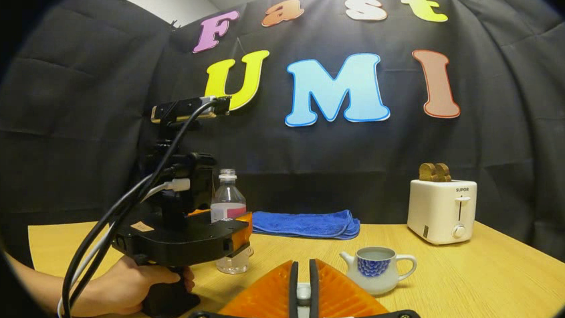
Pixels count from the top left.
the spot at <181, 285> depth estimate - 17.8 centimeters
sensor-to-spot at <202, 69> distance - 93.1 centimeters
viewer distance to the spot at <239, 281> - 28.4 centimeters
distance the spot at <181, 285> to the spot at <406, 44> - 101.2 centimeters
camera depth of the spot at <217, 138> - 83.2 centimeters
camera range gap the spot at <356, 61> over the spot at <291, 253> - 27.3 centimeters
